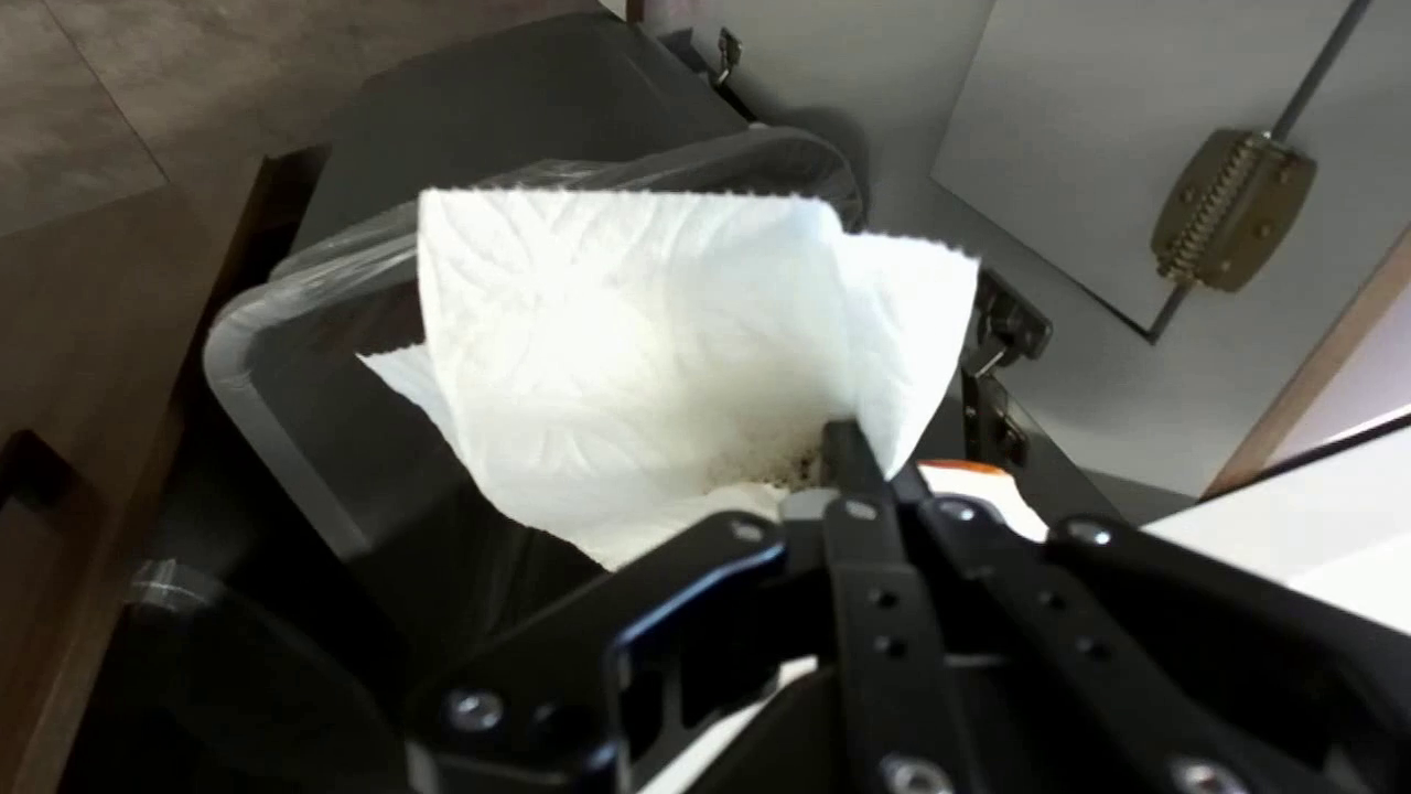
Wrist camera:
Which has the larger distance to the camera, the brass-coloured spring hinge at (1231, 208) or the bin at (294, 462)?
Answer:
the bin
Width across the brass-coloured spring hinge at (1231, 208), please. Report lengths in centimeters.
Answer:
4 centimeters
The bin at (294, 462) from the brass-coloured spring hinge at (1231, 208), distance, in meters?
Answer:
0.50 meters
